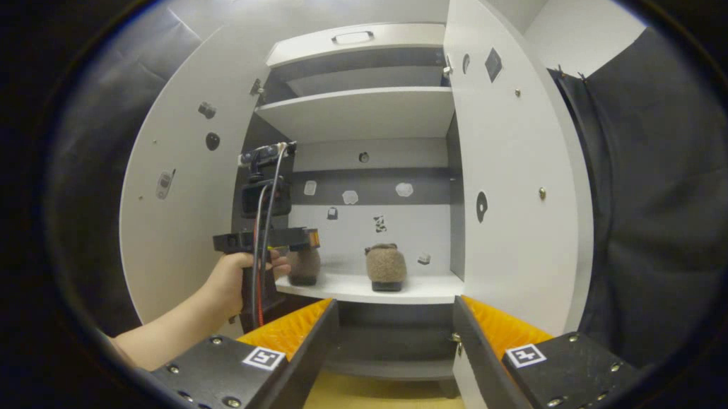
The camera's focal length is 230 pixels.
Prompt: Which is farther from the spot the photo was taken from, the spot at pixel (509, 285) or the white cabinet shelf near (394, 292)?
Response: The white cabinet shelf near (394, 292).

Prompt: Is the spot at pixel (230, 342) or the spot at pixel (407, 212) the nearer one?
Response: The spot at pixel (230, 342).

Prompt: What distance is the spot at pixel (418, 137) from the camera at?
Response: 25.8in.

Prompt: The white cabinet shelf near (394, 292) from the spot at pixel (230, 342), distance?
Response: 13.3in.

Prompt: Which one is farther, camera-wise: the spot at pixel (270, 188) or the spot at pixel (448, 184)?
Response: The spot at pixel (448, 184).

Prompt: Give me the range from the camera to the spot at pixel (416, 68).
Response: 20.3in.

